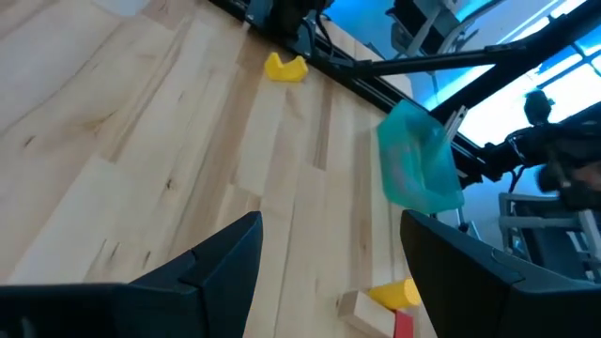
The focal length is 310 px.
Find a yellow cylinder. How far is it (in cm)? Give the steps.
Pixel: (397, 295)
Edge pixels: (391, 284), (398, 309)
Size in pixels = √((398 - 391)² + (309 - 284)²) = 26 px
Real size ≈ 3.0 cm
Depth = focal length · real size / size in pixels = 310 · 3.0 / 26 = 35.8 cm
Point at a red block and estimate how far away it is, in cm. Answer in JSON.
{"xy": [404, 319], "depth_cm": 36.3}
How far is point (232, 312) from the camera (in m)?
0.076
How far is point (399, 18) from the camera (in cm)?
192.9
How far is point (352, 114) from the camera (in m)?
0.556
